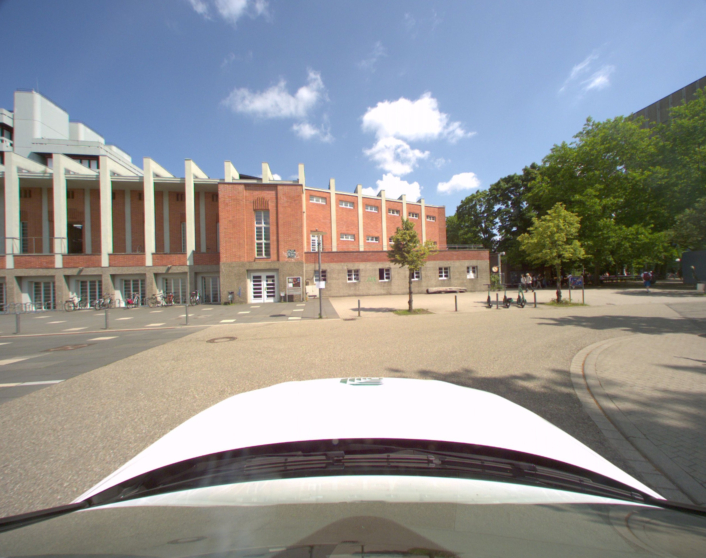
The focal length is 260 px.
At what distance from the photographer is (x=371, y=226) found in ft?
95.0

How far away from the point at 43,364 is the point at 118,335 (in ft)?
13.0

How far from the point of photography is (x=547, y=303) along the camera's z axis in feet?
49.3

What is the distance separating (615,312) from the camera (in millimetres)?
10901

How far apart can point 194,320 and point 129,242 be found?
16.3 meters

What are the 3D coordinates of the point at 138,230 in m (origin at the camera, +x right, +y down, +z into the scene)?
(-18.87, -4.02, 22.70)

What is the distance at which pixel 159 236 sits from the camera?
22959 millimetres

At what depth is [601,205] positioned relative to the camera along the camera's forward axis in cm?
2441

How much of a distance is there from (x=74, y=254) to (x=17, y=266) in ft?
14.8

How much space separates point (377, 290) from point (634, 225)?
78.7 feet

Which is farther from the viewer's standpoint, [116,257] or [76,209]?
[76,209]

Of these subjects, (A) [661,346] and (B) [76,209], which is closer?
(A) [661,346]

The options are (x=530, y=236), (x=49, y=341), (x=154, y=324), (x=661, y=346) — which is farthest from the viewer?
(x=530, y=236)

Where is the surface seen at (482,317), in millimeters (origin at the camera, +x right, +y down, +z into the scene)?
(5081, 1587, 10747)

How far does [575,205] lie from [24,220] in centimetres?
4896

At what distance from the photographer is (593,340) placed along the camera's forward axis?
19.8 feet

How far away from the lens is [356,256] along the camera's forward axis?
2404cm

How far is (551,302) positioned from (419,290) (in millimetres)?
10969

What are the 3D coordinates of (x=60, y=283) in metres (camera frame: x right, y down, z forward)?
(-21.98, 0.44, 19.51)

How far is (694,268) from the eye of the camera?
2107cm

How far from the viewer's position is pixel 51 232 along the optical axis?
71.4 ft

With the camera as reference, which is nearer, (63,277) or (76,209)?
(63,277)

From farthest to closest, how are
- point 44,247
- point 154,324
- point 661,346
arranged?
point 44,247
point 154,324
point 661,346
